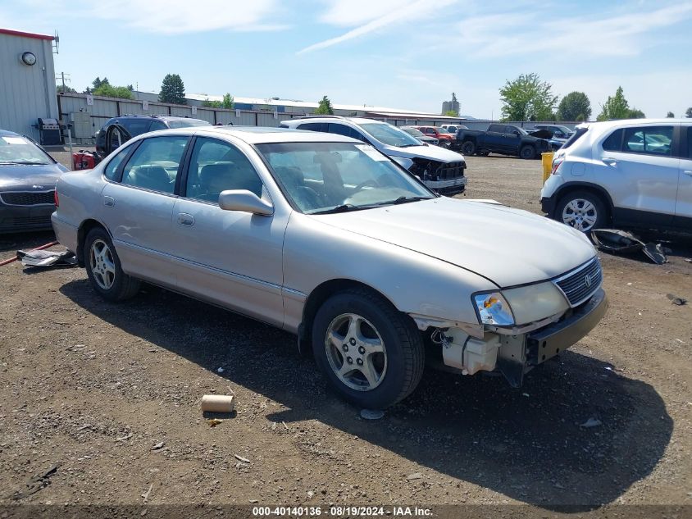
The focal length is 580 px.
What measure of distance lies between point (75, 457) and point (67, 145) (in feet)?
93.7

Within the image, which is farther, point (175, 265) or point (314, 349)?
point (175, 265)

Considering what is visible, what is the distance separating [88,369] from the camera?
420 centimetres

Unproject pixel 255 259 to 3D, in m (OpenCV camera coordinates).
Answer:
(-0.62, 0.00, 4.00)

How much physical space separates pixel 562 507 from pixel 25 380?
3.49 meters

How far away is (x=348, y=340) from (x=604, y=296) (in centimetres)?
176

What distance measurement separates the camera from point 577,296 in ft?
11.6

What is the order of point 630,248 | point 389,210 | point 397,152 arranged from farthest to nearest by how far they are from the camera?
point 397,152, point 630,248, point 389,210

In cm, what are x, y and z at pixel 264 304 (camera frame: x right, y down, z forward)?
(-57, 31, 405)

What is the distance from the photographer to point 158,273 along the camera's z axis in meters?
4.86

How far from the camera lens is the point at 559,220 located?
8678 millimetres

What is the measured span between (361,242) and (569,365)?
1.99 meters

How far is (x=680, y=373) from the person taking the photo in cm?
426

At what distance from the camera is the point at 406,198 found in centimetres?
457

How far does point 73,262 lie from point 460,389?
498 centimetres

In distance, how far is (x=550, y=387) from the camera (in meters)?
4.00

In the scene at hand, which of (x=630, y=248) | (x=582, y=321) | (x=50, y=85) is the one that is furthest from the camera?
(x=50, y=85)

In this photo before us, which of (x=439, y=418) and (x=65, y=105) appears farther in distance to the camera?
(x=65, y=105)

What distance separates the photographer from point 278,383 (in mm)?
4008

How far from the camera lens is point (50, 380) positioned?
13.2 ft

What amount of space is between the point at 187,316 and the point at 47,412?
1.77m

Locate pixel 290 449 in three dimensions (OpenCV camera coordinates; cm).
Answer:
(-31, 105, 323)

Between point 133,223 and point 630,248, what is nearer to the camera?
point 133,223
